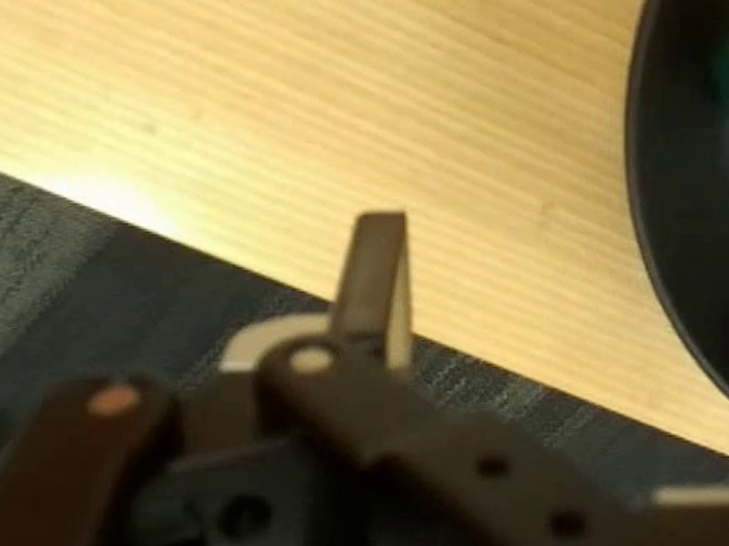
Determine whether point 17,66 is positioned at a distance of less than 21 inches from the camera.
yes
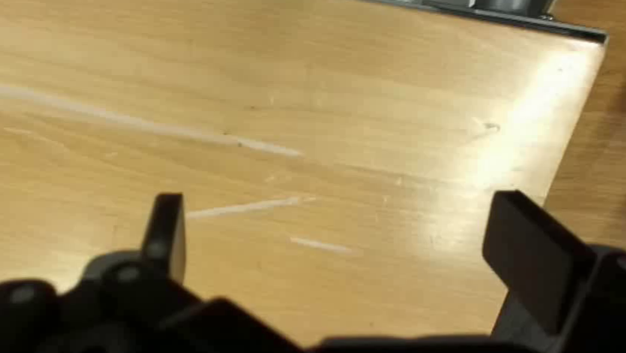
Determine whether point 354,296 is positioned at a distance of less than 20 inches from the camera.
yes
